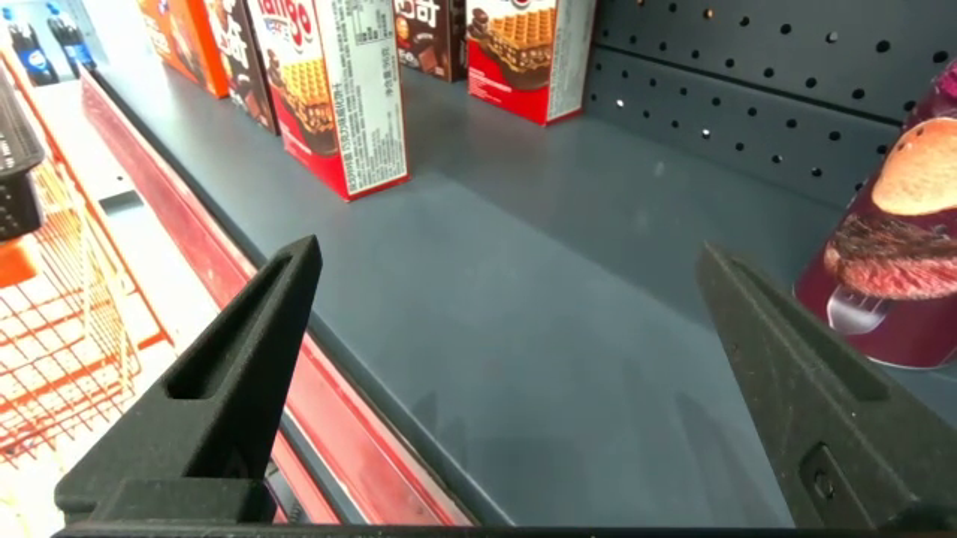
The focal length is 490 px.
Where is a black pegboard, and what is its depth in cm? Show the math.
Position in the image: (802, 144)
Opposite edges: (725, 163), (746, 87)
Size in pixels = sqrt((746 - 725)^2 + (163 - 87)^2) = 79 px
Actual size: about 5.5 cm
Distance from the camera = focal length * actual size / size in pixels = 490 * 5.5 / 79 = 34.1 cm
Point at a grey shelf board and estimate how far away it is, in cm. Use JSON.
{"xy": [513, 326], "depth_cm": 25.0}
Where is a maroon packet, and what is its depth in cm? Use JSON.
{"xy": [875, 284], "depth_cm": 22.7}
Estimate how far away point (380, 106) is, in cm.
30.3
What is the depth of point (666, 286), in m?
0.273
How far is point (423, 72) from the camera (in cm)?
50.7
